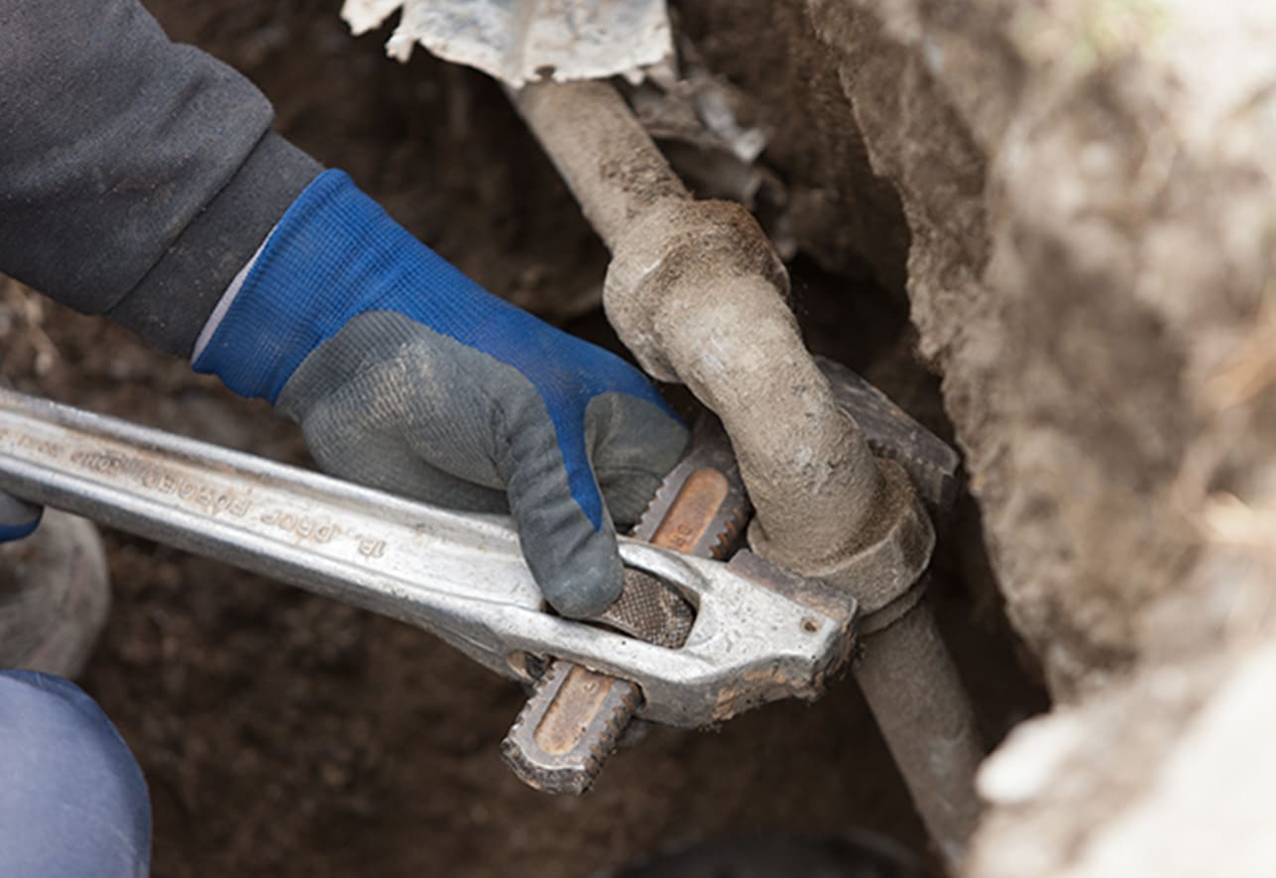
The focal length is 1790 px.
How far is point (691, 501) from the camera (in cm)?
59.7
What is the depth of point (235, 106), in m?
0.613
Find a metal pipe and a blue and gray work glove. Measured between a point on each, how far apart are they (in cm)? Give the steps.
Metal pipe: at (772, 420), depth ≈ 55.0 cm
Blue and gray work glove: at (443, 389), depth ≈ 58.8 cm
Difference across the image ≈ 10.6 cm
Depth difference = 58.8 − 55.0 = 3.8 cm
Distance = √(difference across the image² + depth difference²) = √(10.6² + 3.8²) = 11.3 cm
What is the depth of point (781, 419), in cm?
55.0
